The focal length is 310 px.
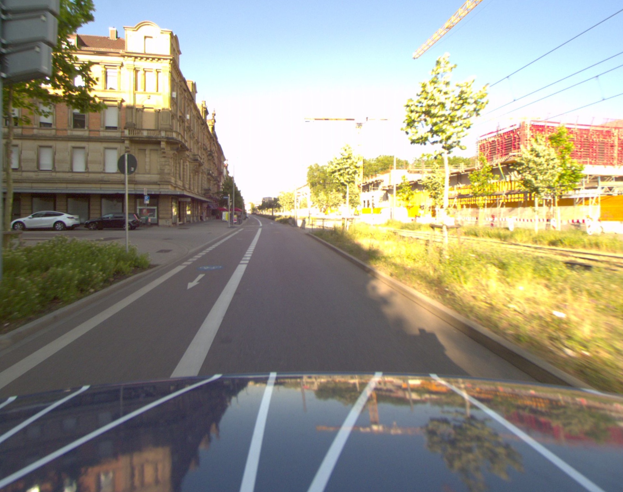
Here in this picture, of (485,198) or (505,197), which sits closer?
(505,197)

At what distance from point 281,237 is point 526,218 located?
2527cm

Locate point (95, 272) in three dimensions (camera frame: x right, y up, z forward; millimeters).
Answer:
(-4483, -561, 5971)

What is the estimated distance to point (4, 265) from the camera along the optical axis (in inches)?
212

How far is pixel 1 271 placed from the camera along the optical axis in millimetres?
5074

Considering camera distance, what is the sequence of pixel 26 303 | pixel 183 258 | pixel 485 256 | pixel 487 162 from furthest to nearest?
pixel 487 162, pixel 183 258, pixel 485 256, pixel 26 303

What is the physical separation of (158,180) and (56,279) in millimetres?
25898

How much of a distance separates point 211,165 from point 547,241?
56453 millimetres

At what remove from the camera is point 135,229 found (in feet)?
82.9

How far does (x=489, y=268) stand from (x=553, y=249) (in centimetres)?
1172

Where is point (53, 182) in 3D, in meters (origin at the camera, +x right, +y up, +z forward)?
(-23.68, 5.71, 25.28)

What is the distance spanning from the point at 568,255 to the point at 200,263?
47.0 feet

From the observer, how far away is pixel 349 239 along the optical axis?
14.8 metres

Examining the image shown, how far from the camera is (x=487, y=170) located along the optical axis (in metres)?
36.2

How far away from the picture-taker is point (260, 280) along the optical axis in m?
7.61

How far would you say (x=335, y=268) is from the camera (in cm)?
909

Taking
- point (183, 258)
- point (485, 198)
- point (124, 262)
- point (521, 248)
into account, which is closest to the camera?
point (124, 262)

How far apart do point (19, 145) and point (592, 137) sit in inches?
2453

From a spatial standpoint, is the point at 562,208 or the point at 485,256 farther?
the point at 562,208

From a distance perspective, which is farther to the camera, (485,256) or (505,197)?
(505,197)

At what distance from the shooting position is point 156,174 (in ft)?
90.5

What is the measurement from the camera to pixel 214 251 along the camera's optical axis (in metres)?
12.8

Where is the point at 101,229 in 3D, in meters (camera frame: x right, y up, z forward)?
(-18.03, 1.33, 24.52)
